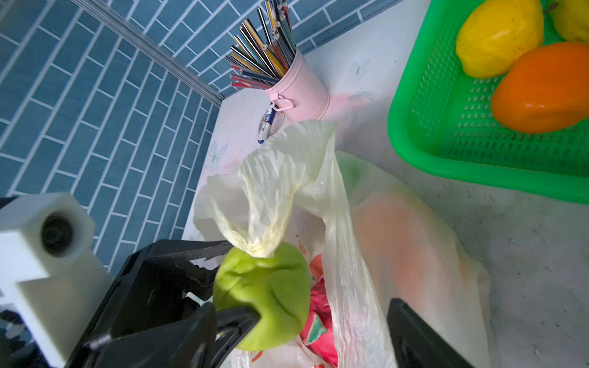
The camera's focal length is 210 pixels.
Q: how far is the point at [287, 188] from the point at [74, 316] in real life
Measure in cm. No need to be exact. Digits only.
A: 13
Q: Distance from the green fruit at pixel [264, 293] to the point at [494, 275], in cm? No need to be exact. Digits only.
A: 24
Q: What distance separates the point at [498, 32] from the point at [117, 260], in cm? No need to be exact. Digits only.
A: 84
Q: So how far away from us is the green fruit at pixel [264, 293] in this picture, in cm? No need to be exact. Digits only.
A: 12
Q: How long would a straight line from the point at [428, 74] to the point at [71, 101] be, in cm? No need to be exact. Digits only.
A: 75
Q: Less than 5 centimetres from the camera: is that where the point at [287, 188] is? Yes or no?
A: no
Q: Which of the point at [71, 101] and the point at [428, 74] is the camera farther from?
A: point at [71, 101]
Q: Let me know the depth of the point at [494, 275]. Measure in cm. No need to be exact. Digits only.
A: 21
